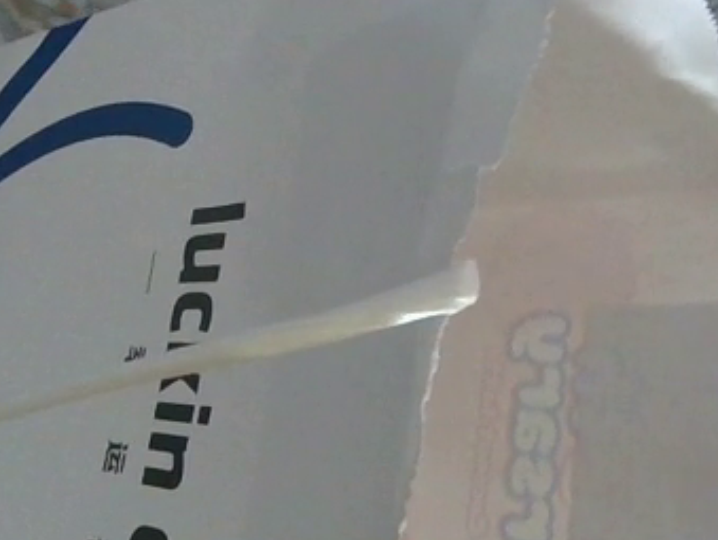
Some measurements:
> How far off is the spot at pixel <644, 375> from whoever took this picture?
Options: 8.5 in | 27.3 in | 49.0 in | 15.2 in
8.5 in
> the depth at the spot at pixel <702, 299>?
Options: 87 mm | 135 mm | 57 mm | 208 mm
208 mm
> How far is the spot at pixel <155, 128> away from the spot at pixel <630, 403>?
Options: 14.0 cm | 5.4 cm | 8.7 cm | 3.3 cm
14.0 cm
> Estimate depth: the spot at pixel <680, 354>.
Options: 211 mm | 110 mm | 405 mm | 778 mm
211 mm
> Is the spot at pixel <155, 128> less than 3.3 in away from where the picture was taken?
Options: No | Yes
No
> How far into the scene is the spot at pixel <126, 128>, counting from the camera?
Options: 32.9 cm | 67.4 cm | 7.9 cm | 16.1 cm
16.1 cm
